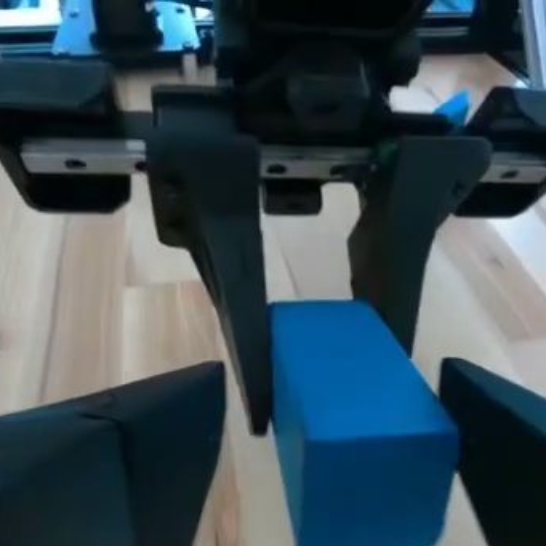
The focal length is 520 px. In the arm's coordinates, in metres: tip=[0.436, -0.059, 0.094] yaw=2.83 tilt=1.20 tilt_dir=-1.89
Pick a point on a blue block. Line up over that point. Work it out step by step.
Blue block: pixel (365, 429)
Spot straight below the gripper: (331, 383)
Gap right in the image ≈ 0.005 m
Gap up in the image ≈ -0.015 m
Image right, in the arm's axes = (cos(yaw), sin(yaw)) = (cos(2.83), sin(2.83)) = (-0.952, 0.307)
Image up, in the arm's axes = (-sin(yaw), cos(yaw)) = (-0.307, -0.952)
Move = gap right · image right + gap up · image up = 0.005 · (-0.952, 0.307) + (-0.015) · (-0.307, -0.952) = (0.000, 0.016) m
New position = tip + move = (0.436, -0.059) + (0.000, 0.016) = (0.436, -0.043) m
Distance to move = √(0.000² + 0.016²) = 0.016 m
Lined up before moving (within 0.02 m)? 0.016 < 0.02, so yes
